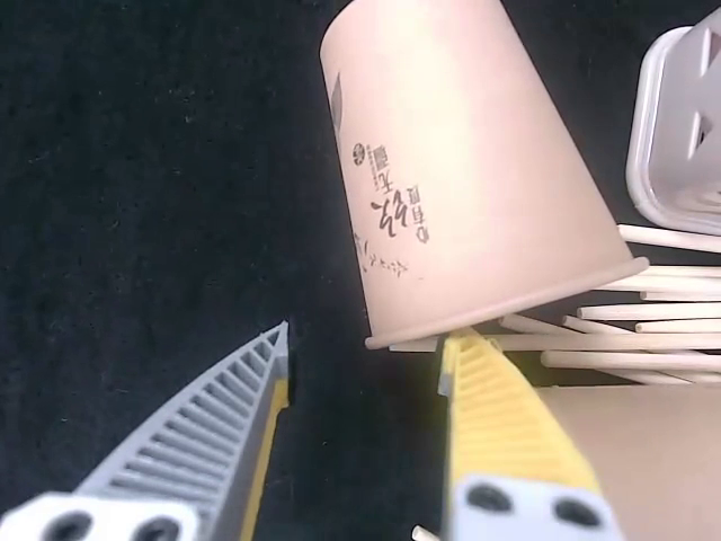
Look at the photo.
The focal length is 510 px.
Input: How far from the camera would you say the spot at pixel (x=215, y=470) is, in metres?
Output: 0.084 metres, roughly.
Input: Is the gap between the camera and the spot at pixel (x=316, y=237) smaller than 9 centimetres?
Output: no
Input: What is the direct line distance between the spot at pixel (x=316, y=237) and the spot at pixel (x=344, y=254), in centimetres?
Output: About 1.1 centimetres apart.
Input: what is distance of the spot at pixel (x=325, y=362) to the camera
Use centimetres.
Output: I'd say 17.4 centimetres.
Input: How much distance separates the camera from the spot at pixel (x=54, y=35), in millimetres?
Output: I'd estimate 174 millimetres.
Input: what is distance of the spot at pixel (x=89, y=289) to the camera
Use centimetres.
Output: Looks like 17.1 centimetres.
